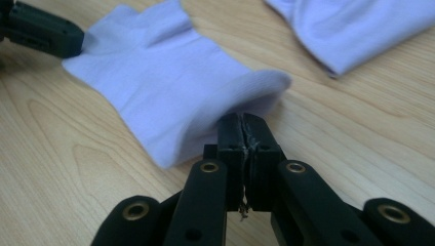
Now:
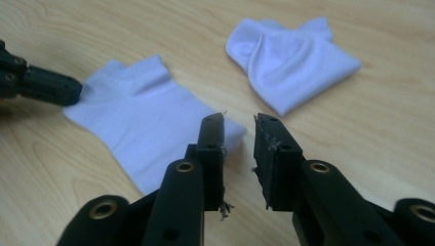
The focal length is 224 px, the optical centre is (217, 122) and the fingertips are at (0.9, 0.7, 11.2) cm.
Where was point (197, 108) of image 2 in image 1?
[225, 65]
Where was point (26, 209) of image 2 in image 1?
[19, 176]
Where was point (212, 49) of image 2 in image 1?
out of view
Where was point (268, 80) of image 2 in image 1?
[318, 32]
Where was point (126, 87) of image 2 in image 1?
[137, 38]
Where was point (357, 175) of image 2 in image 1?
out of view
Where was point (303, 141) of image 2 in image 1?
[363, 111]
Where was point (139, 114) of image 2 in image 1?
[152, 70]
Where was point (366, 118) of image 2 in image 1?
out of view
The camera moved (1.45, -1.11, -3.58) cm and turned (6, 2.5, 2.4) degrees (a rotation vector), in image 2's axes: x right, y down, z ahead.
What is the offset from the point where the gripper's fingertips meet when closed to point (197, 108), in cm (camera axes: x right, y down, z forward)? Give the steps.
In image 1: (225, 65)
Lens distortion: small
With the camera's turn undone = (225, 65) rotated by (-6, -2.5, -2.4) degrees = (213, 89)
Shift in y = 89 - 108 = -19 px
Pixels from centre = 89 - 122 = -33 px
Depth = (focal length * move down - pixels from centre * move ahead) / shift = (224 * (-1.11) - (-33) * (-3.58)) / (-19) = (-248.64 - 118.14) / (-19) = -366.78 / (-19) = 19.3 cm
Right of the camera = (x - centre x) * depth / focal length = (197 - 217) * 19.3 / 224 = -1.7 cm
Down from the camera = (y - centre y) * depth / focal length = (108 - 122) * 19.3 / 224 = -1.2 cm
From the fingertips = (right, down, depth) - fingertips = (-1.7, -1.2, 19.3) - (0.9, 0.7, 11.2) = (-2.6, -1.9, 8.1) cm
Between the fingers? no
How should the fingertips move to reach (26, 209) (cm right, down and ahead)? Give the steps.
In image 1: (19, 176)
Lens distortion: small
With the camera's turn undone = (19, 176) rotated by (-6, -2.5, -2.4) degrees = (-3, 214)
Shift in x = -3 - 26 = -29 px
Pixels from centre = -3 - 217 = -220 px
Depth = (focal length * move right - pixels from centre * move ahead) / shift = (224 * 1.45 - (-220) * (-3.58)) / (-29) = (324.8 - 787.6) / (-29) = -462.8 / (-29) = 16.0 cm
Right of the camera ≈ -13.8 cm
Down from the camera ≈ 6.3 cm
From the fingertips = (right, down, depth) - fingertips = (-13.8, 6.3, 16.0) - (0.9, 0.7, 11.2) = (-14.7, 5.6, 4.8) cm
Between the fingers? no
